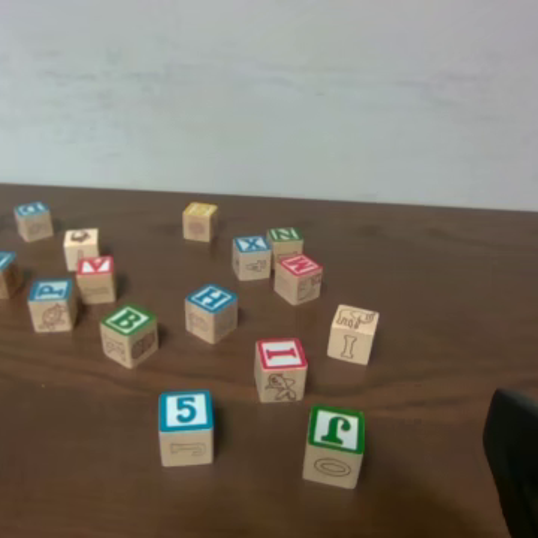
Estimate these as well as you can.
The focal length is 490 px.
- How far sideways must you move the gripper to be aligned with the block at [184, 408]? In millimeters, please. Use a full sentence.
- The lateral shift required before the jaws line up with the block at [184, 408] is 26 mm left.
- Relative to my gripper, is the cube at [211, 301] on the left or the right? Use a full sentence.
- With the gripper as reference, the cube at [211, 301] sits to the left.
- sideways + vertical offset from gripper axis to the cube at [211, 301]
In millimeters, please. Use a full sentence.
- The sideways and vertical offset from the gripper's axis to the cube at [211, 301] is 14 mm left and 106 mm down.
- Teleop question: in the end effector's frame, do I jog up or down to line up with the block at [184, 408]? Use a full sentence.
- In the tool frame, the vertical direction toward the block at [184, 408] is down.
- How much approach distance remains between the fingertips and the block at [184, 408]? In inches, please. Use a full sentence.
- Counting only the direction the gripper points, the block at [184, 408] is ahead of the jaw tips by 5.7 in.
